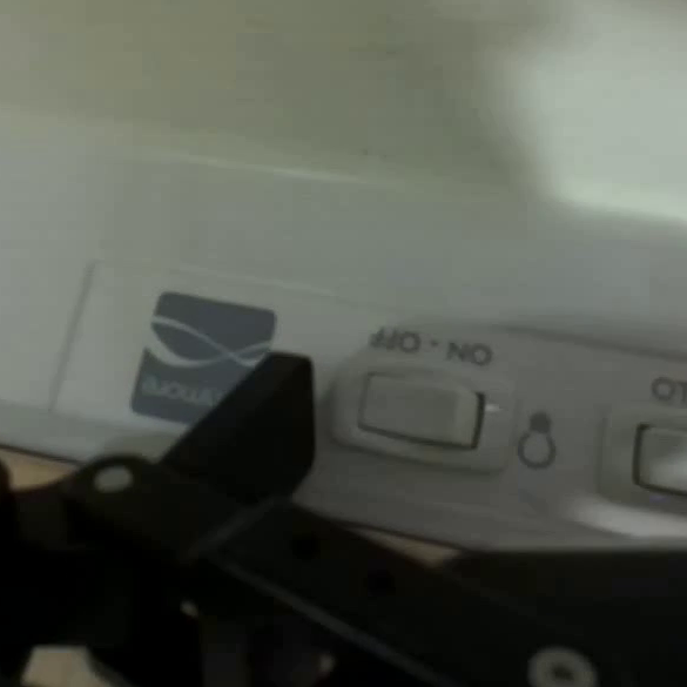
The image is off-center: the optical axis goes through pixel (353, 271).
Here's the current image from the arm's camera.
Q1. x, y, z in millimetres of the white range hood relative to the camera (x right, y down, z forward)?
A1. (37, -27, 135)

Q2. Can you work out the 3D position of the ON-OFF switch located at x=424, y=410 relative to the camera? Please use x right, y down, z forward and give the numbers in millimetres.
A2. (12, 24, 146)

